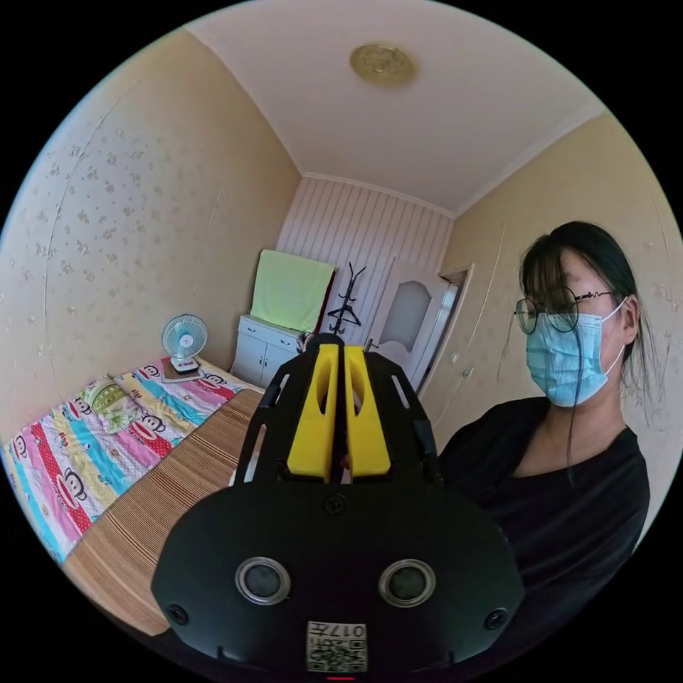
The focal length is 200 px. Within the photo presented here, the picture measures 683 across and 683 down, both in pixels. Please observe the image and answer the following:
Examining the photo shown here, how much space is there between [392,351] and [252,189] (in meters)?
2.936

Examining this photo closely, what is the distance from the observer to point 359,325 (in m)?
3.007

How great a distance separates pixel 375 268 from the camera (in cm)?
283.7

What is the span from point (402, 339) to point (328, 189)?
2.726 metres

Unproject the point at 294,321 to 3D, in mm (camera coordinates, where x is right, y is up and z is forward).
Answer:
(-711, 412, 2826)

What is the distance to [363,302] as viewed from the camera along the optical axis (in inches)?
115.71

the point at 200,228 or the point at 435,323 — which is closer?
the point at 200,228

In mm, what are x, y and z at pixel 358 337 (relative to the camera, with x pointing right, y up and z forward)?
(225, 185, 3044)

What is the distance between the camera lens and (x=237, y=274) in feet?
7.631

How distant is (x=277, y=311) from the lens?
9.240 ft

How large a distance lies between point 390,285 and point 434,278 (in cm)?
71.1

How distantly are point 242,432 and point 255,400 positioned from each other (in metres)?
0.400

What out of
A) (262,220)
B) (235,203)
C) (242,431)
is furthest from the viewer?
(262,220)

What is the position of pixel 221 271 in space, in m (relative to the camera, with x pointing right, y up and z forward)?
(-1.422, 0.912, 1.978)

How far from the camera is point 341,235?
2786 millimetres

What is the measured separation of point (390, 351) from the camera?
2983mm

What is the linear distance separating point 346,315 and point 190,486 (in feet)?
8.908

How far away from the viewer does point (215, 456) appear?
2.834 feet

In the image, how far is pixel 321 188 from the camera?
266.4cm

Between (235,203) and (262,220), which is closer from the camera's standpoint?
(235,203)

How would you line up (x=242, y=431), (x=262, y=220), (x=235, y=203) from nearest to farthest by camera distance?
1. (x=242, y=431)
2. (x=235, y=203)
3. (x=262, y=220)

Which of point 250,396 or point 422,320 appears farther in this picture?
point 422,320

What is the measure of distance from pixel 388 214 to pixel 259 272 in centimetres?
219.3
